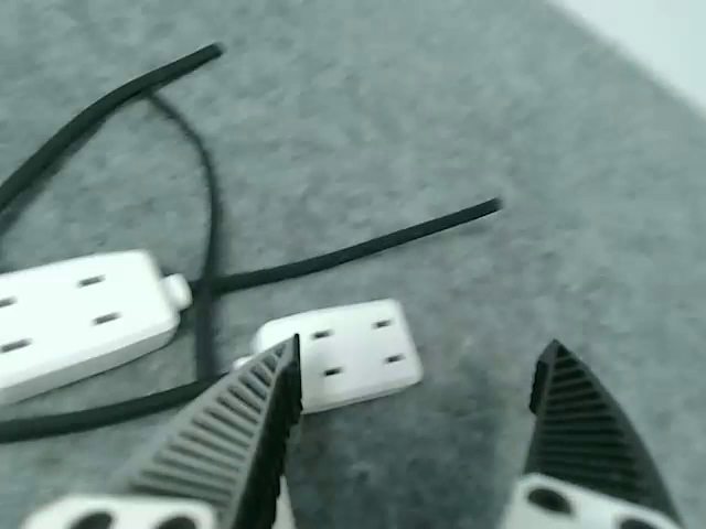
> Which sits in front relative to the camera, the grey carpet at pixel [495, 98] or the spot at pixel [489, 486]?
The spot at pixel [489, 486]
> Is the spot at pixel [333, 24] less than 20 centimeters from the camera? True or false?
False
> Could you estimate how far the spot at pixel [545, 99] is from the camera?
29.6 centimeters
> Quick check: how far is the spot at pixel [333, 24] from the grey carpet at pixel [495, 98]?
9.7 centimeters
